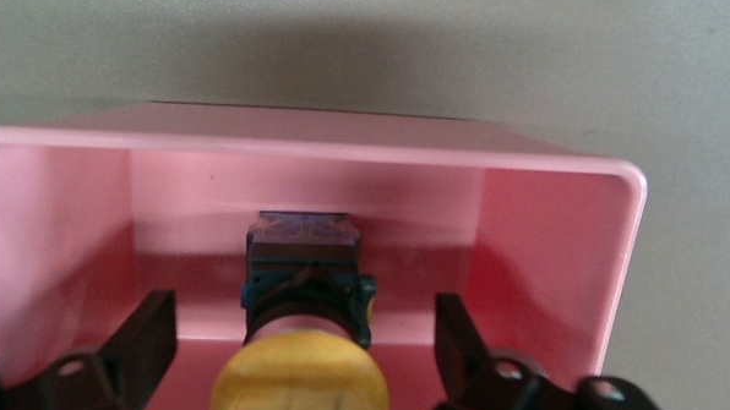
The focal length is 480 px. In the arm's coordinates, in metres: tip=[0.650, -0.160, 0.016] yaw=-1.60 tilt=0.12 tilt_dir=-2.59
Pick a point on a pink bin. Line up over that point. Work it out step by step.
Pink bin: pixel (314, 146)
Where the gripper would land: (309, 280)
Offset right in the picture ≈ 0.002 m
Offset up in the picture ≈ 0.070 m
Picture right, in the arm's axes = (cos(yaw), sin(yaw)) = (cos(-1.60), sin(-1.60)) = (-0.029, -1.000)
Picture up, in the arm's axes = (-sin(yaw), cos(yaw)) = (1.000, -0.029)
Move = offset right × picture right + offset up × picture up = 0.002 × (-0.029, -1.000) + 0.070 × (1.000, -0.029) = (0.070, -0.004) m
Target = tip + move = (0.650, -0.160) + (0.070, -0.004) = (0.720, -0.164) m
Length of the move = √(0.070² + (-0.004)²) = 0.070 m
Lined up before the move (within 0.02 m)? 0.070 ≥ 0.02, so no
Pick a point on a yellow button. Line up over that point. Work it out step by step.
Yellow button: pixel (300, 389)
Where the gripper would land: (309, 280)
Offset right in the picture ≈ -0.003 m
Offset up in the picture ≈ 0.021 m, after correcting for the viewing angle (in raw pixels, the point is below the landing spot)
Picture right, in the arm's axes = (cos(yaw), sin(yaw)) = (cos(-1.60), sin(-1.60)) = (-0.029, -1.000)
Picture up, in the arm's axes = (-sin(yaw), cos(yaw)) = (1.000, -0.029)
Move = offset right × picture right + offset up × picture up = -0.003 × (-0.029, -1.000) + 0.021 × (1.000, -0.029) = (0.021, 0.002) m
Target = tip + move = (0.650, -0.160) + (0.021, 0.002) = (0.671, -0.158) m
Length of the move = √(0.021² + 0.002²) = 0.021 m
Lined up before the move (within 0.02 m)? 0.021 ≥ 0.02, so no
